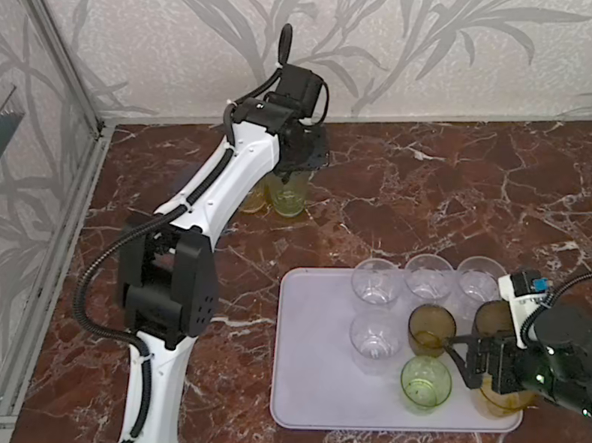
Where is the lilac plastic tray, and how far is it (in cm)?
(338, 358), 89.3 cm
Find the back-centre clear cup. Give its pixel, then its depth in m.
(429, 278), 0.937 m
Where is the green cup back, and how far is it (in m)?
(426, 380), 0.862 m
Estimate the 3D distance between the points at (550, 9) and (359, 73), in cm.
39.9
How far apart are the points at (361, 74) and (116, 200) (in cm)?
56.9
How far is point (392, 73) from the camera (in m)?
1.197
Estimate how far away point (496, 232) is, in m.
1.057
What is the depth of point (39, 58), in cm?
107.5
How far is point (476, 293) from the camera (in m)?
0.965
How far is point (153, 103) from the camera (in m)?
1.245
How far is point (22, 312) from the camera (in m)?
1.005
